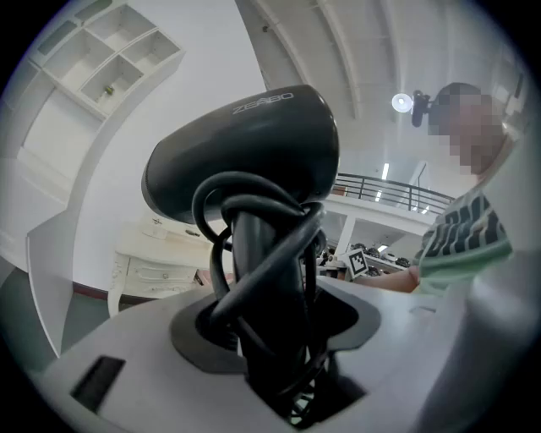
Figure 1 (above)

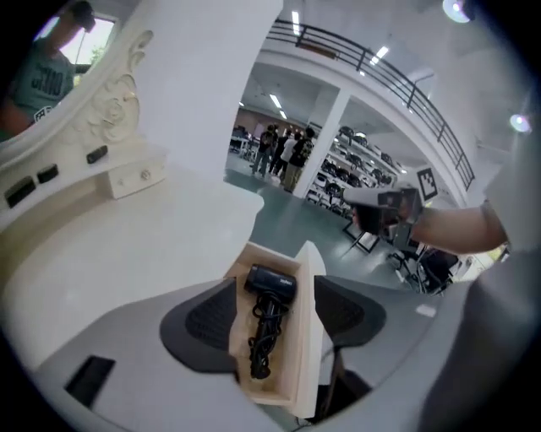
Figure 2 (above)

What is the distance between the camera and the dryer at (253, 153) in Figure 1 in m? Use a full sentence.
The distance between the lens and the dryer at (253, 153) in Figure 1 is 0.081 m.

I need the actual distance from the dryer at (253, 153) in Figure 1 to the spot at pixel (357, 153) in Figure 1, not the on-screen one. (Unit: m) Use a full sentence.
The actual distance between the dryer at (253, 153) in Figure 1 and the spot at pixel (357, 153) in Figure 1 is close to 5.880 m.

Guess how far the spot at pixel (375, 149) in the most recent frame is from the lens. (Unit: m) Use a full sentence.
Measured from the camera, the spot at pixel (375, 149) in the most recent frame is 2.056 m away.

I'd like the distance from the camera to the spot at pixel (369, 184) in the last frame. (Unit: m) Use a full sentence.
The spot at pixel (369, 184) in the last frame sits 2.561 m from the camera.

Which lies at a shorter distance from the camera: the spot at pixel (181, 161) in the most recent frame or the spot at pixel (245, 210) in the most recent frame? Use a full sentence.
Of the spot at pixel (181, 161) in the most recent frame and the spot at pixel (245, 210) in the most recent frame, the shallower in depth is the spot at pixel (245, 210) in the most recent frame.

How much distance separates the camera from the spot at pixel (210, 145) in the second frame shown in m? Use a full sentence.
The distance between the lens and the spot at pixel (210, 145) in the second frame shown is 0.671 m.

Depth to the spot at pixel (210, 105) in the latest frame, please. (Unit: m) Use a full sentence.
Measured from the camera, the spot at pixel (210, 105) in the latest frame is 0.486 m away.

